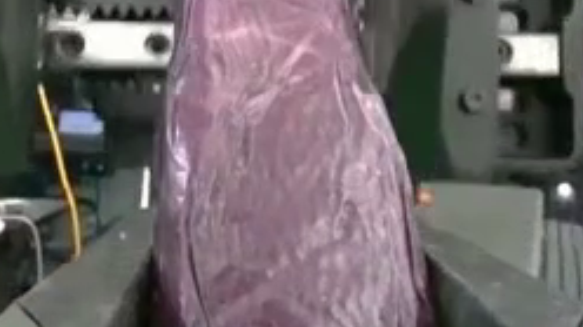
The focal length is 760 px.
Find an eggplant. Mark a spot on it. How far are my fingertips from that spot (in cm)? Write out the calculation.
Where the fingertips would meet: at (286, 244), depth ~ 11.0 cm
Eggplant: at (280, 154), depth ~ 8.8 cm
Ahead = object depth - fingertip depth = 8.8 - 11.0 = -2.2 cm
Right of the fingertips ~ -0.3 cm
Down from the fingertips ~ -1.4 cm
Distance = sqrt(ahead**2 + right**2 + down**2) = sqrt((-2.2)**2 + (-0.3)**2 + (-1.4)**2) = 2.6 cm
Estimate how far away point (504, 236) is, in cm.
92.4
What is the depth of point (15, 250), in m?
1.972
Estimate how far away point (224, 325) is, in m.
0.081
